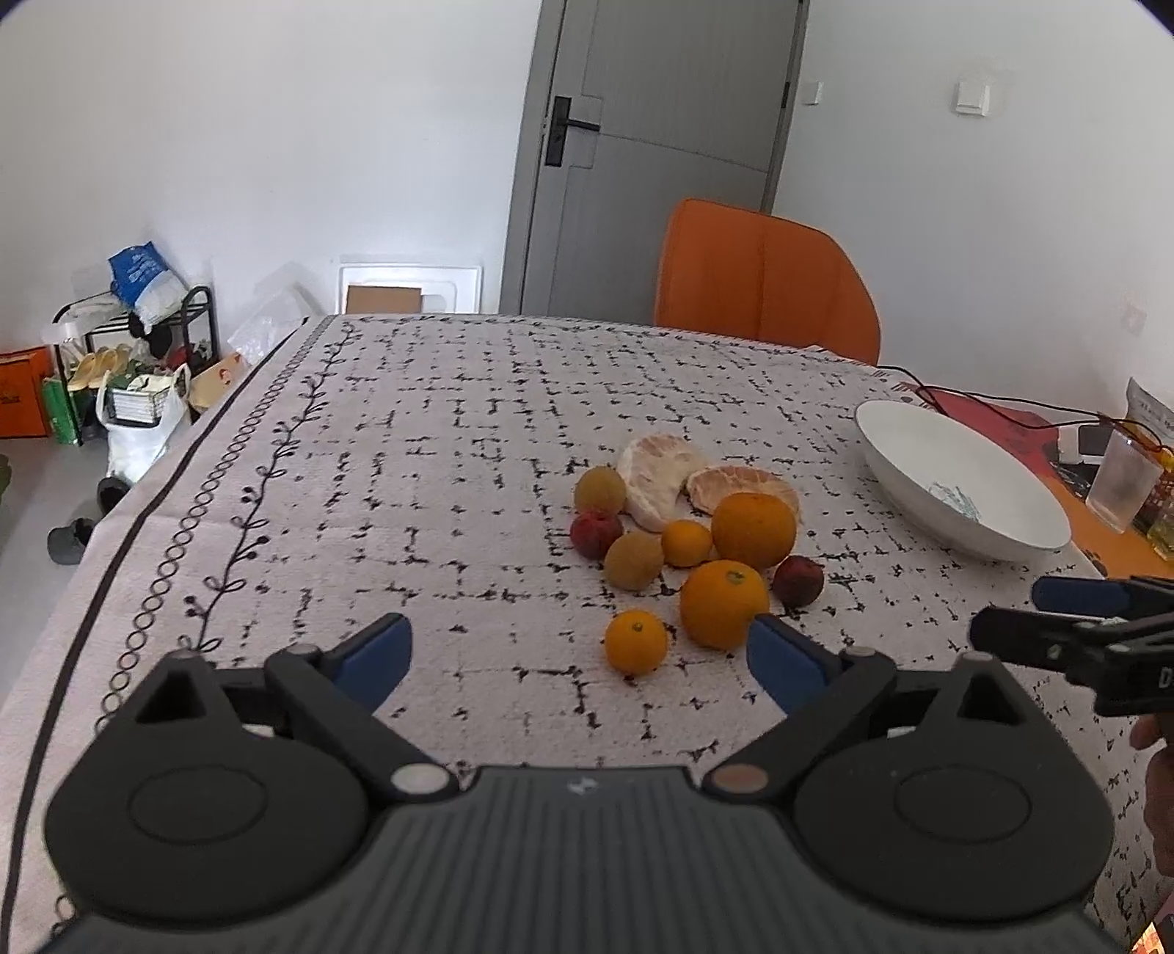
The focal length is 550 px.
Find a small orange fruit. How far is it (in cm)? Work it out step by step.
Pixel: (723, 594)
Edges: (693, 640), (748, 566)
Apparent span = √((748 - 693)² + (640 - 566)²) = 92 px
Physical span ≈ 3.8 cm
Distance = focal length · physical span / apparent span = 550 · 3.8 / 92 = 22.7 cm
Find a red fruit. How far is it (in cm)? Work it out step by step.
Pixel: (593, 531)
Edges: (577, 551), (610, 513)
Apparent span = √((610 - 577)² + (551 - 513)²) = 50 px
Physical span ≈ 2.4 cm
Distance = focal length · physical span / apparent span = 550 · 2.4 / 50 = 26.4 cm
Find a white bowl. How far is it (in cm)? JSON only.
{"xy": [952, 478], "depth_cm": 39.3}
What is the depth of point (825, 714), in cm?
7.2
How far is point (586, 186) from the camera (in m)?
1.54
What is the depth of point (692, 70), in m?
1.36
